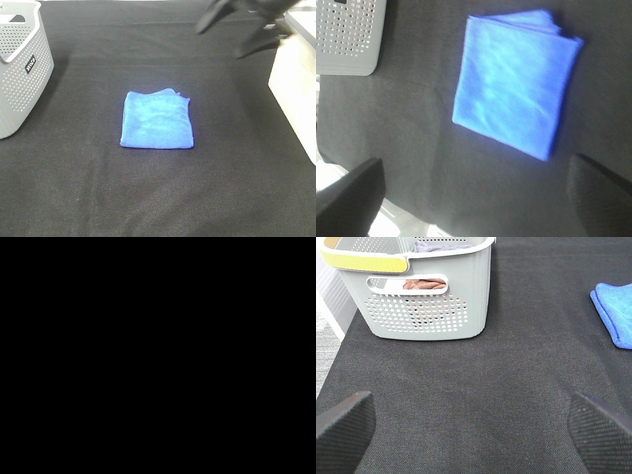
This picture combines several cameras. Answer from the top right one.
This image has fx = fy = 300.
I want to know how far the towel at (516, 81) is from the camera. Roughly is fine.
Around 37 centimetres.
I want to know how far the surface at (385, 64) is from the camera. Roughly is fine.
Around 51 centimetres.
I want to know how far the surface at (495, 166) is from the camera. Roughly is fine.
Around 40 centimetres.
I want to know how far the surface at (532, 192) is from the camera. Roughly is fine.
Around 37 centimetres.
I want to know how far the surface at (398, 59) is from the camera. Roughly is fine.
Around 49 centimetres.
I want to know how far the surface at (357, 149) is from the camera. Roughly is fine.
Around 57 centimetres.
